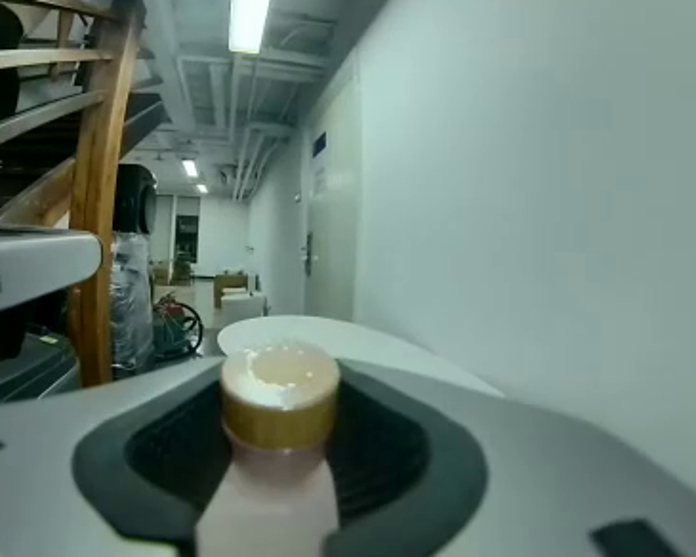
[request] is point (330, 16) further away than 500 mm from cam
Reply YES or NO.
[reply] YES.
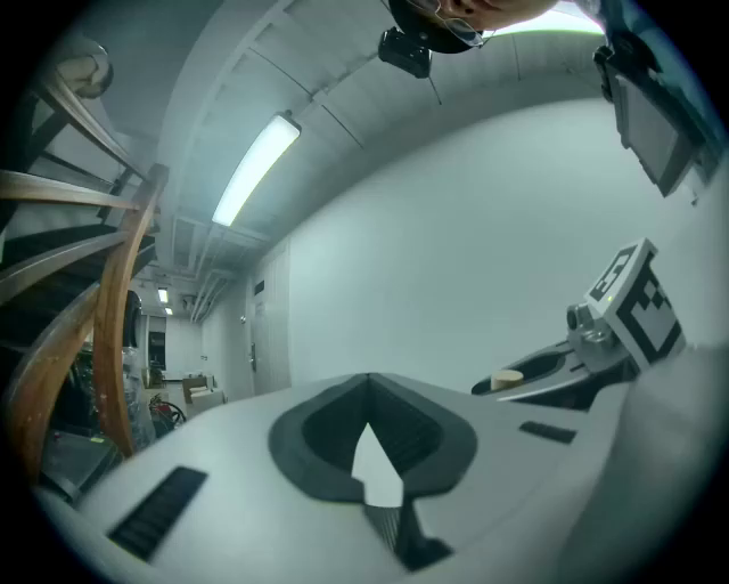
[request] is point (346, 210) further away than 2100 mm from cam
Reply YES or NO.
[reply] NO.
